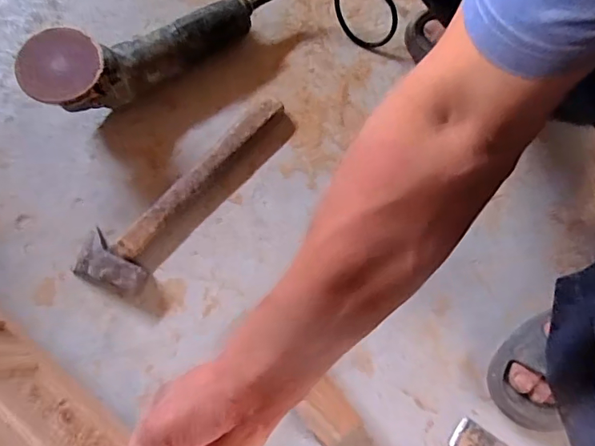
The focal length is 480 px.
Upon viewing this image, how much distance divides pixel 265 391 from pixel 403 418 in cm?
27.1

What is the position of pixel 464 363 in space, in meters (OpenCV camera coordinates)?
(0.194, 0.164, 0.569)

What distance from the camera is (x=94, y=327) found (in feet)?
1.854

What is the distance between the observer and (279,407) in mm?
347

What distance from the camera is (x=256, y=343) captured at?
1.090 ft

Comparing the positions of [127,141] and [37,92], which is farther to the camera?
[127,141]

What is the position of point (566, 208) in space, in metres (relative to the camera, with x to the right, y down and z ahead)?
(0.332, -0.018, 0.607)

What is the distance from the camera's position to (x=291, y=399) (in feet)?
1.139

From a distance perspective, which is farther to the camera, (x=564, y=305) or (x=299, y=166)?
(x=299, y=166)

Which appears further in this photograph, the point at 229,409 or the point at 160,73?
the point at 160,73

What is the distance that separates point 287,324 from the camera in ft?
1.059

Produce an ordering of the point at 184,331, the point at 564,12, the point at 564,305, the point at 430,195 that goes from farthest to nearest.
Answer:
the point at 184,331 → the point at 564,305 → the point at 430,195 → the point at 564,12

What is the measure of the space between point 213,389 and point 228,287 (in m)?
0.255

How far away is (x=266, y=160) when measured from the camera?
0.625 metres

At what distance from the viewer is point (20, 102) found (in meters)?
0.627

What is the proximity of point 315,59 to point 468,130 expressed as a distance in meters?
0.421

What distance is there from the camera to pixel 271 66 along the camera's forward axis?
672 mm

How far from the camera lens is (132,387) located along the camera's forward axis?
1.790 ft

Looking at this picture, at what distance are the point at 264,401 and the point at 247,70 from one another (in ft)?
1.532

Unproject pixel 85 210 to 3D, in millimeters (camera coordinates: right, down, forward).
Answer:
(-267, -16, 599)

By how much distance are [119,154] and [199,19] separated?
0.651 feet

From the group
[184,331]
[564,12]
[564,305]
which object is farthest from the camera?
[184,331]

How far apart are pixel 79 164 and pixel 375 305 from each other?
1.538ft
